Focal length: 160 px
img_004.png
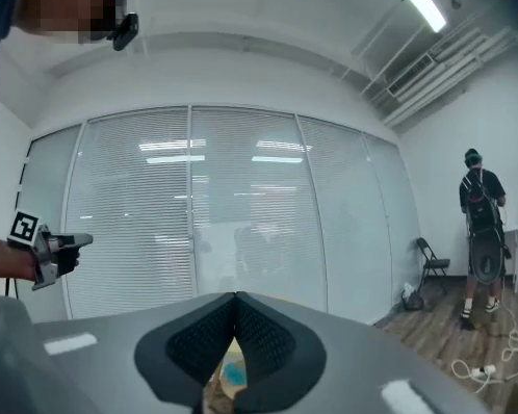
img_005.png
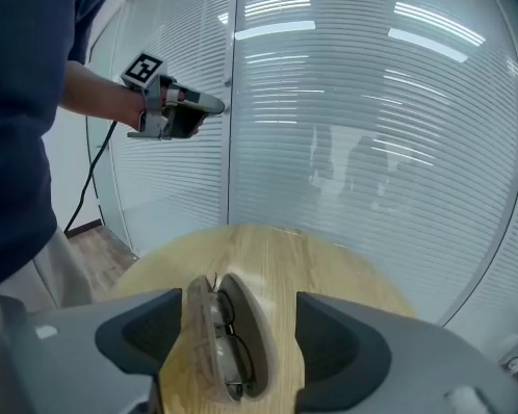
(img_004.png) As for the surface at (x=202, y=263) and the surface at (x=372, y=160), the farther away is the surface at (x=372, y=160).
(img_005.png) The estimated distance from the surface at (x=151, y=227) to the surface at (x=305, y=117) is 1090 mm.
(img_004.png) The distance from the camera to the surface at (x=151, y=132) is 1100 mm.
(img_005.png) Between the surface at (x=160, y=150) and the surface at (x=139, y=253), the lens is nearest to the surface at (x=160, y=150).
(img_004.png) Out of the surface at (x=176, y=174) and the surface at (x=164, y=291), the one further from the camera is the surface at (x=176, y=174).
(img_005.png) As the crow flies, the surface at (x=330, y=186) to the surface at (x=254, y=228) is 276 mm.
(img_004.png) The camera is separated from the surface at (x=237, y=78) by 1488 mm.
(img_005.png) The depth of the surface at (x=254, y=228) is 524 mm.
